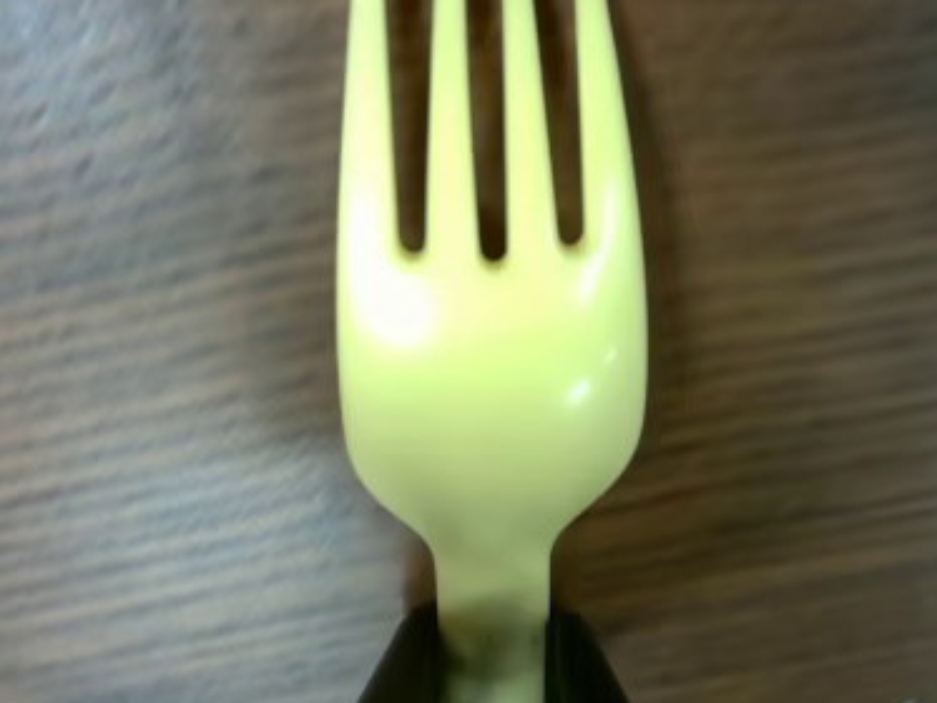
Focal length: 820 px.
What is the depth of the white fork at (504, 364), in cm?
7.6
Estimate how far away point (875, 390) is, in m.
0.083
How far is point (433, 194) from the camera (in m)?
0.068
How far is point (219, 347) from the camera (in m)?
0.077
